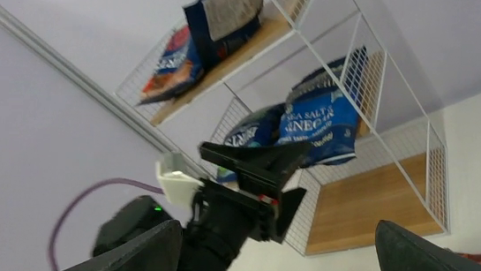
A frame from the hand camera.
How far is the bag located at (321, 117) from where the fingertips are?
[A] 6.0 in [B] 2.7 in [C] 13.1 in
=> [C]
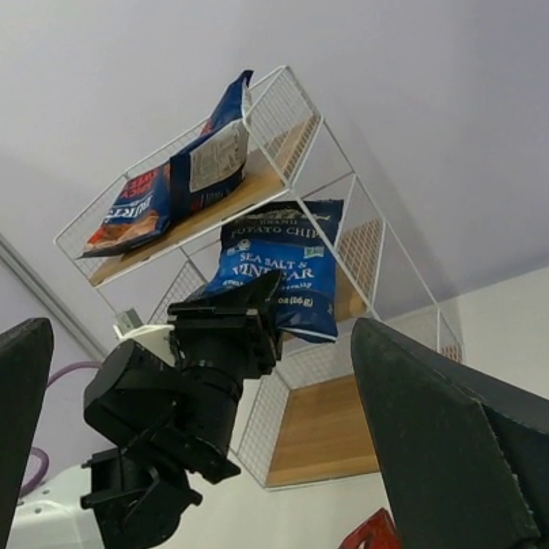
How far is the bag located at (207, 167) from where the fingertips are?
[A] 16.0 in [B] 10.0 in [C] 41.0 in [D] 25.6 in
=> [A]
